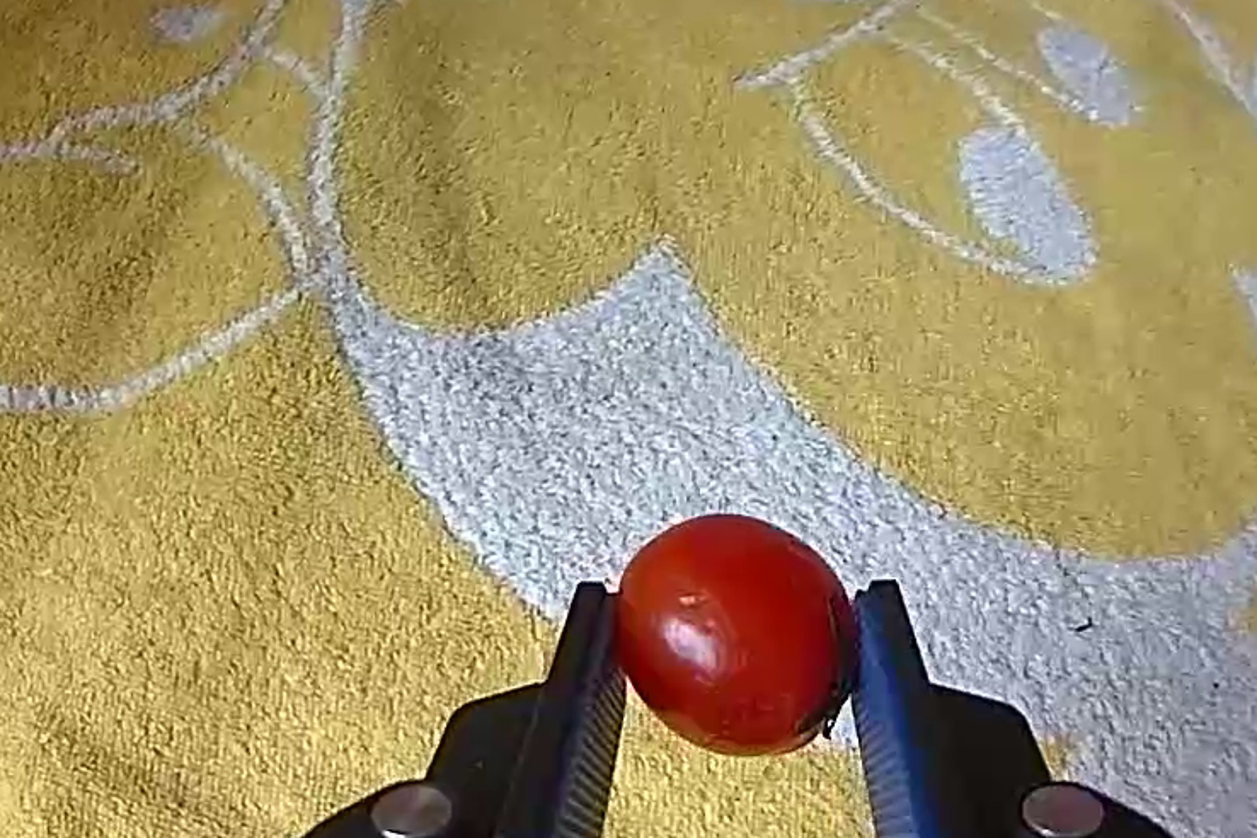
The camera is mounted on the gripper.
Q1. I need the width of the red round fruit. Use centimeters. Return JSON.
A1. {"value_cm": 2.7}

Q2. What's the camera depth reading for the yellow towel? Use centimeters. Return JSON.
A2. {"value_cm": 27.0}

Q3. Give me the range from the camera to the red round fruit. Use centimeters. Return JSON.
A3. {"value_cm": 11.0}

